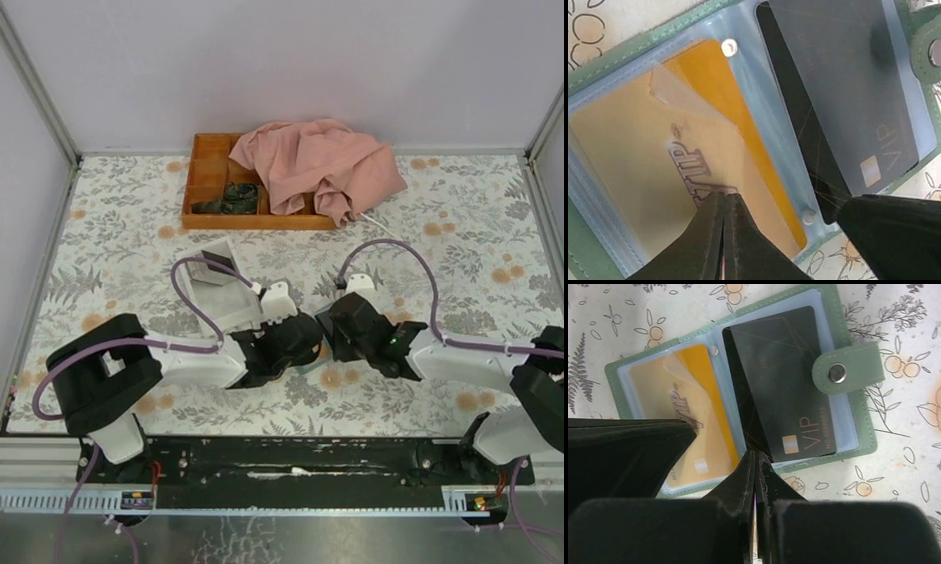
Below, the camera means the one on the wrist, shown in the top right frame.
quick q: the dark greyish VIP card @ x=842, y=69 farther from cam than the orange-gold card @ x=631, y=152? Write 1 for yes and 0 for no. 1
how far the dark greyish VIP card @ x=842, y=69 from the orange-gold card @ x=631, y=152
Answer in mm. 82 millimetres
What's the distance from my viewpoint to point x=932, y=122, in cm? 20.0 centimetres
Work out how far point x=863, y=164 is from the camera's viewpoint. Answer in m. 0.179 metres
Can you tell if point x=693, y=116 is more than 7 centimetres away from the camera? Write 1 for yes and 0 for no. 1
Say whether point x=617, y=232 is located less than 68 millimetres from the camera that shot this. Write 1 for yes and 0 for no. 0
